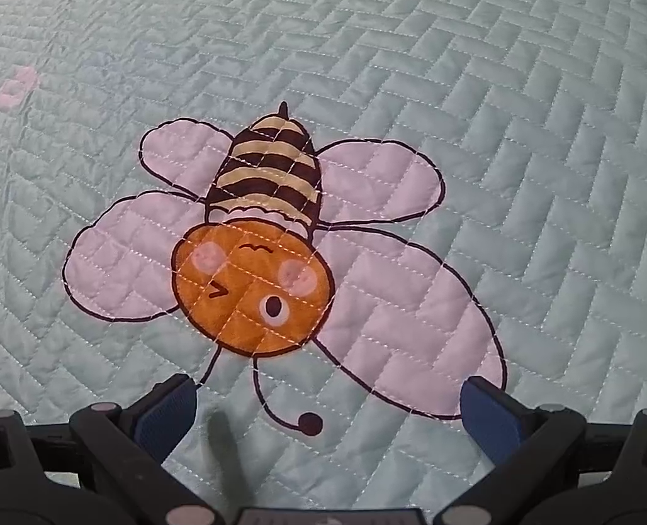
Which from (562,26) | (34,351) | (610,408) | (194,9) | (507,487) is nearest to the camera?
(507,487)

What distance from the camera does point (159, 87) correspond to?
24.8 cm

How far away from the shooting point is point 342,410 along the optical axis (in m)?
0.157

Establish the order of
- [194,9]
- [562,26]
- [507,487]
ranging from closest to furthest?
[507,487]
[562,26]
[194,9]

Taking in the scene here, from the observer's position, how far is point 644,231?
6.57 inches

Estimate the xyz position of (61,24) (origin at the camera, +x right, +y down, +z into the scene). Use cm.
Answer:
(-22.8, -20.7, 32.4)

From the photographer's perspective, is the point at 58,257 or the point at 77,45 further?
the point at 77,45

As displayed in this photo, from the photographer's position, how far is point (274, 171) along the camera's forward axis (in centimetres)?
20.4

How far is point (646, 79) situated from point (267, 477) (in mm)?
269

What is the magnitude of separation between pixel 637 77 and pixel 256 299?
0.757 feet

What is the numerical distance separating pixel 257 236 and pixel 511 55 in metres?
0.163

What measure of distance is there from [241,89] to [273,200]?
0.252 ft

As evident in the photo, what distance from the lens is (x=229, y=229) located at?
7.66 inches

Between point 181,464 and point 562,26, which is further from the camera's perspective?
point 562,26

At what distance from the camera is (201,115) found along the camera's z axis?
22.8cm

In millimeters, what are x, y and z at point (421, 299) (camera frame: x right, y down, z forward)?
(36, 14, 171)

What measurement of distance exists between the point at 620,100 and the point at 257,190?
0.616ft

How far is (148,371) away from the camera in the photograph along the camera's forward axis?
173mm

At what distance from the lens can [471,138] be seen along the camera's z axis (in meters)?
0.197

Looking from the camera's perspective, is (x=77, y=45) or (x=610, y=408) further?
(x=77, y=45)

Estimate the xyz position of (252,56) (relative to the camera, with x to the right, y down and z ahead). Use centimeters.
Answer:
(-4.0, -11.7, 24.6)

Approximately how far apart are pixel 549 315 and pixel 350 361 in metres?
0.077

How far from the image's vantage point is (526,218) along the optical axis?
0.178 meters
